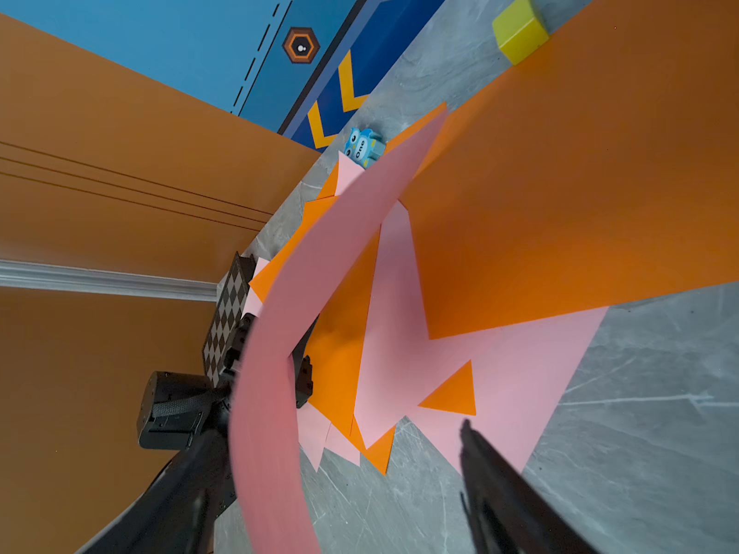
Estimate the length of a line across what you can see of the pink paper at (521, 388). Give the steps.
Physical size ≈ 17.7 cm
Endpoints: (446, 459), (606, 309)
Size in pixels = √((606 - 446)² + (459 - 309)²) = 219 px
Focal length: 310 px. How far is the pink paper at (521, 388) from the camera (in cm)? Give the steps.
Distance from the camera = focal length × physical size / size in pixels = 310 × 17.7 / 219 = 25.1 cm
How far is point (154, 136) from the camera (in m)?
0.49
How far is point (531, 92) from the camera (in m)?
0.27
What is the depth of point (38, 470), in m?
0.64
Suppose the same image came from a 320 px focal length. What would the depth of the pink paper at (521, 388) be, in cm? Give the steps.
Distance from the camera = focal length × physical size / size in pixels = 320 × 17.7 / 219 = 25.9 cm
